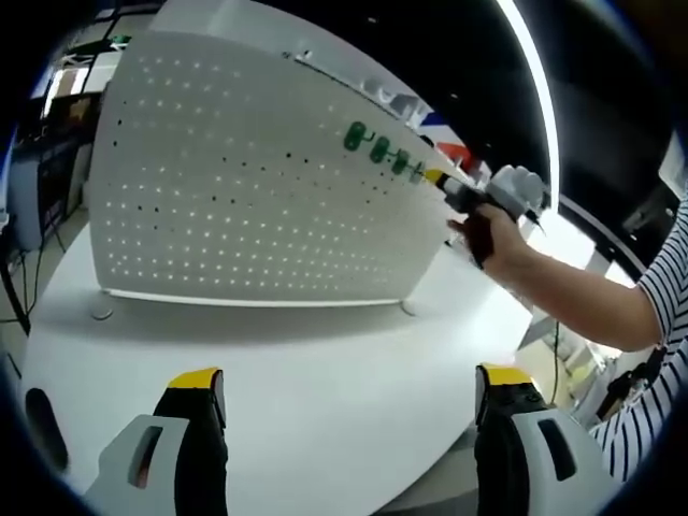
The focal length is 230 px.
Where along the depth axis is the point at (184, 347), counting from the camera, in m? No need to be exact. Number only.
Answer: 0.24
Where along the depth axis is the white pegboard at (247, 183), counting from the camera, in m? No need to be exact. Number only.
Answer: 0.26
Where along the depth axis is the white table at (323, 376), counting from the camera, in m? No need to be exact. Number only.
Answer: 0.31
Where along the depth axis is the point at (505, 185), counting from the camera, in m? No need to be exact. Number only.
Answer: 0.25
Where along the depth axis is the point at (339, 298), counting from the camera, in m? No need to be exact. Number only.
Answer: 0.48
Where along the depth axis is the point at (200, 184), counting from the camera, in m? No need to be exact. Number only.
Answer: 0.22
